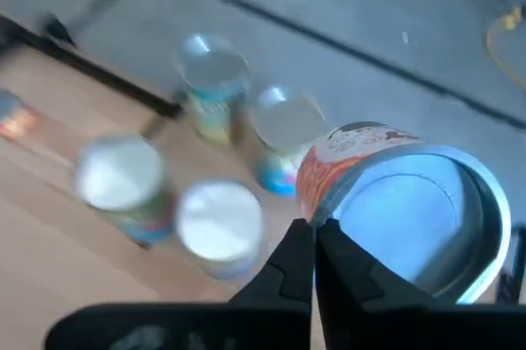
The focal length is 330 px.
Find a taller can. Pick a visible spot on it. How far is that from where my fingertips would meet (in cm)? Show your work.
Where the fingertips would meet: pixel (315, 237), depth: about 10.9 cm
Taller can: pixel (211, 65), depth: about 31.9 cm
Forward = object depth - fingertip depth = 31.9 - 10.9 = 21.0 cm
Right of the fingertips: about -8.1 cm
Down from the fingertips: about -13.1 cm
Distance = sqrt(forward^2 + right^2 + down^2) = sqrt(21.0^2 + (-8.1)^2 + (-13.1)^2) = 26.0 cm
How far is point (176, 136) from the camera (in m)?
0.55
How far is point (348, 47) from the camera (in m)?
1.39
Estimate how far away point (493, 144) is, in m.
1.23
